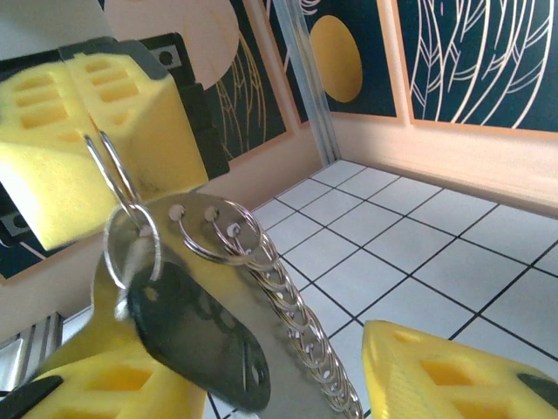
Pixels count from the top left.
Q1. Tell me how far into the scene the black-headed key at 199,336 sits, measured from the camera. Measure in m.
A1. 0.069 m.

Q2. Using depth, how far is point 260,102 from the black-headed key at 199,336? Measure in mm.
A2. 772 mm.

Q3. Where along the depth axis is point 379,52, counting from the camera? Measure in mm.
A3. 617 mm.

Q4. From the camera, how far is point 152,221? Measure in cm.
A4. 7.3 cm.

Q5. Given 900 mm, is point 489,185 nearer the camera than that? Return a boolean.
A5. True

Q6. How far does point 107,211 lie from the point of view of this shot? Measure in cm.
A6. 7.9 cm.

